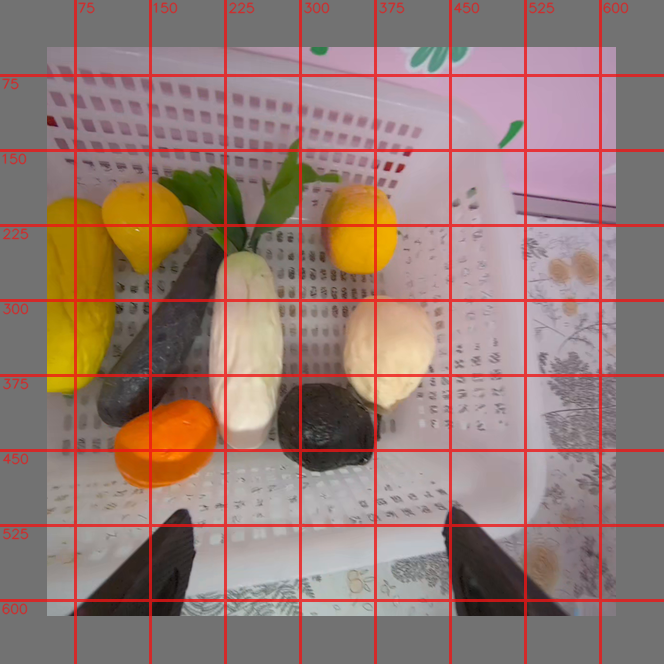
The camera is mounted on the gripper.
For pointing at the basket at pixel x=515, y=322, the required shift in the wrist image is up.
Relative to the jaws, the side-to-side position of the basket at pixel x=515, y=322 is 4.9 inches to the right.
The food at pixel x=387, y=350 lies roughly 5.7 inches from the fingertips.
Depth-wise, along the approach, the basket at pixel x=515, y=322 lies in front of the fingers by 4.8 inches.
